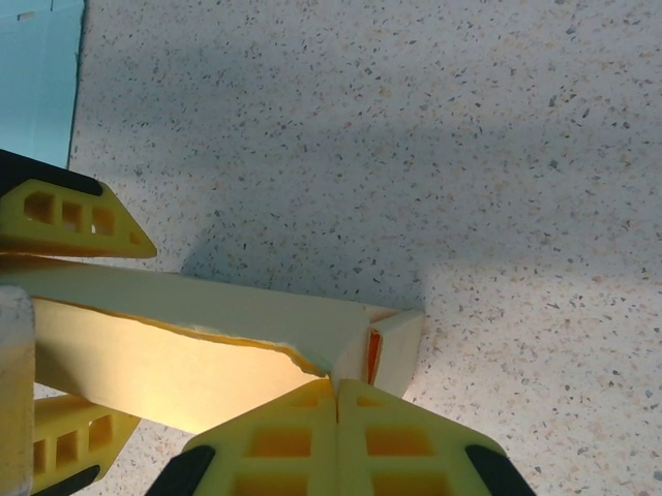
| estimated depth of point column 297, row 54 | 0.25 m. |
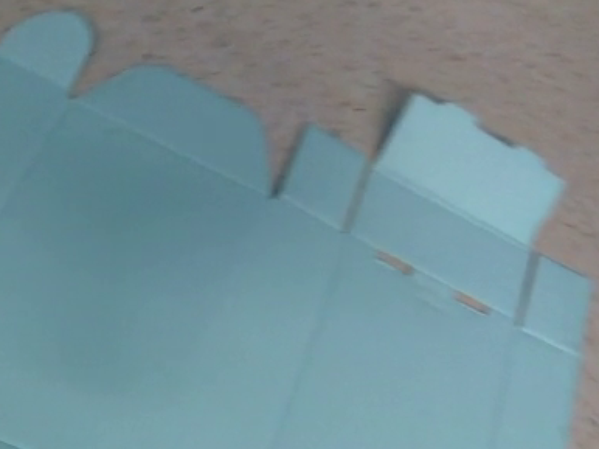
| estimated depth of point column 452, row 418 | 0.28 m. |
